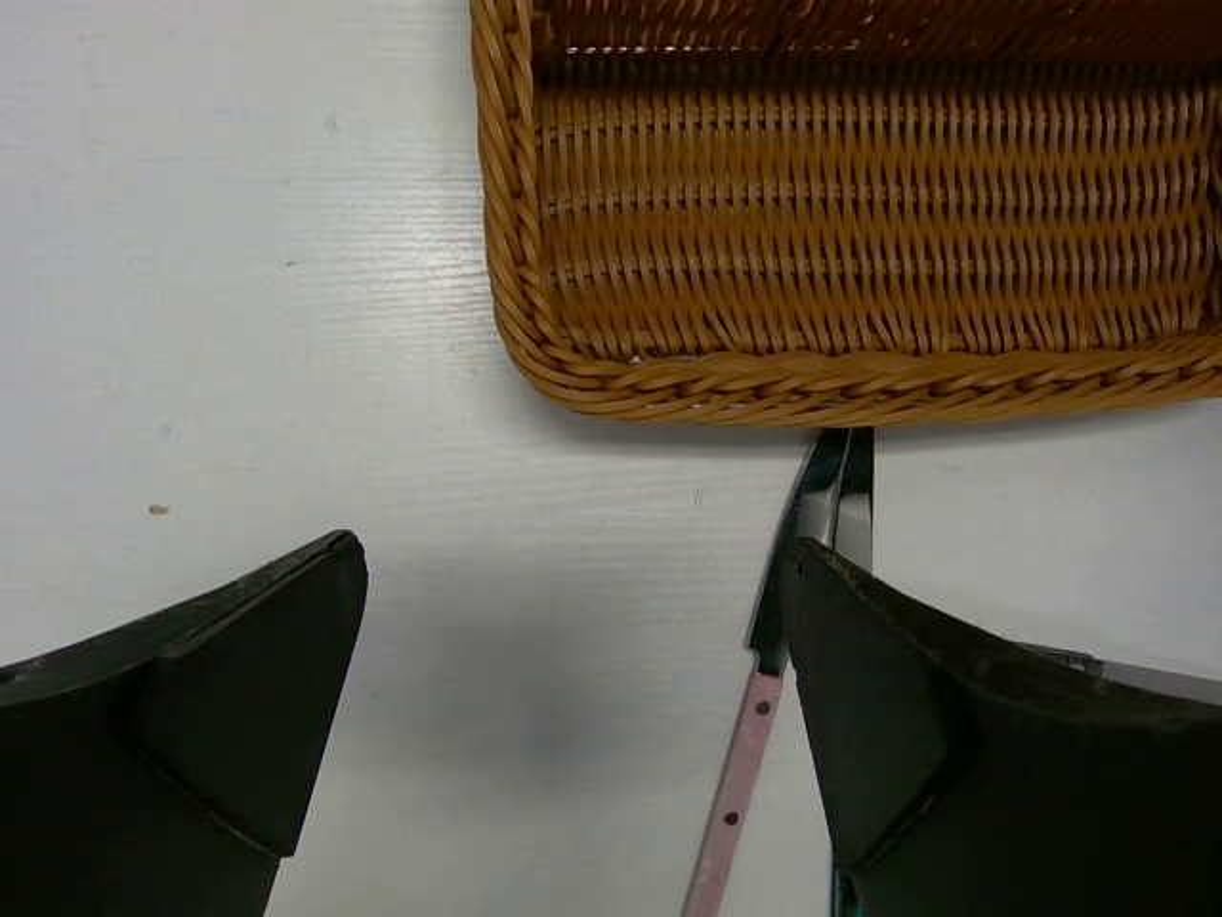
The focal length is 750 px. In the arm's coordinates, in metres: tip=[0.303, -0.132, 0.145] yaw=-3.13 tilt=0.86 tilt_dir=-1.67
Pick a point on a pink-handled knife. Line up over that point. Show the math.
Pink-handled knife: at (751, 768)
Going straight down, the gripper lands at: (540, 497)
Offset right in the image ≈ 0.083 m
Offset up in the image ≈ -0.108 m
Image right, in the arm's axes = (cos(yaw), sin(yaw)) = (cos(-3.13), sin(-3.13)) = (-1.000, -0.012)
Image up, in the arm's axes = (-sin(yaw), cos(yaw)) = (0.012, -1.000)
Move = offset right * image right + offset up * image up = 0.083 * (-1.000, -0.012) + (-0.108) * (0.012, -1.000) = (-0.084, 0.107) m
New position = tip + move = (0.303, -0.132) + (-0.084, 0.107) = (0.219, -0.025) m
Distance to move = sqrt((-0.084)^2 + 0.107^2) = 0.136 m
Lined up before the move (within 0.02 m)? 0.136 >= 0.02, so no
